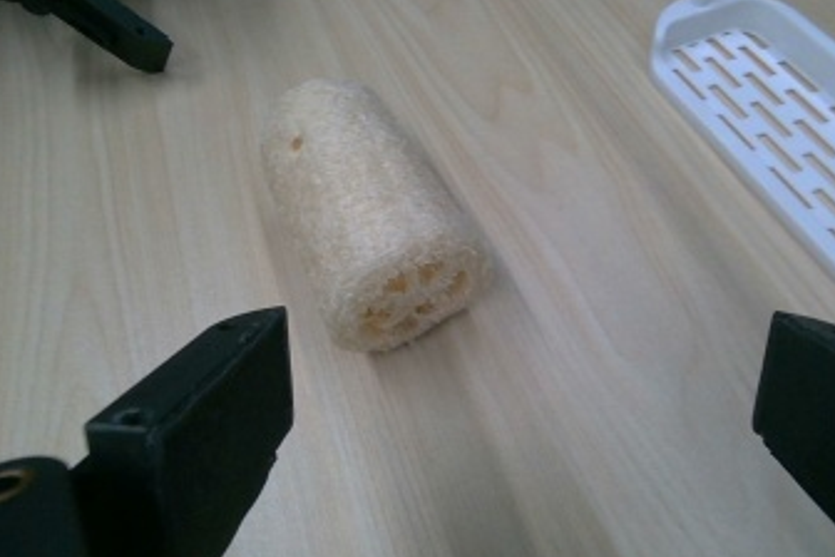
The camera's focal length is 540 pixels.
[INFO] the loofah width estimate: 4.7 cm
[INFO] the loofah actual length: 8.7 cm
[INFO] lens-to-loofah distance: 14.0 cm
